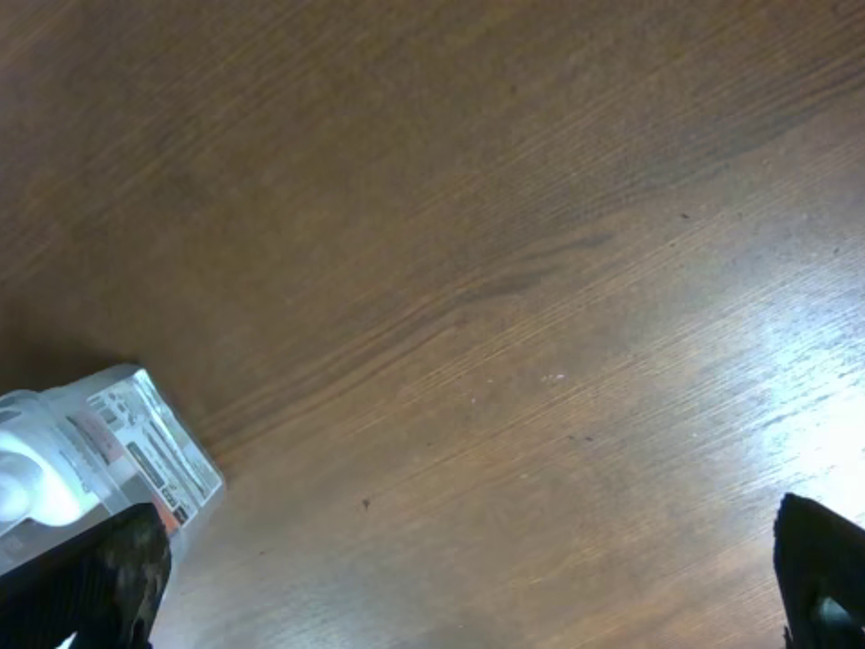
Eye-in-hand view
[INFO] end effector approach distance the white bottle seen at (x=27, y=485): 15 centimeters
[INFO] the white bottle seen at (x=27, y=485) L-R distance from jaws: 21 centimeters left
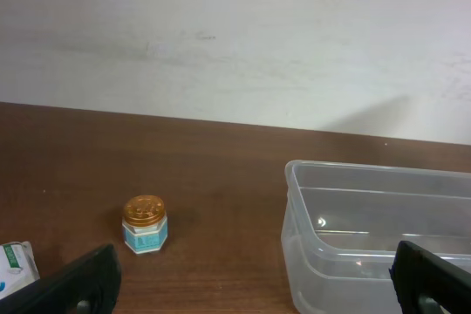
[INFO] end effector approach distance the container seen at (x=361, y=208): 22 centimeters
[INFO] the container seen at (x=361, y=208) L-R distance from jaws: 13 centimeters right
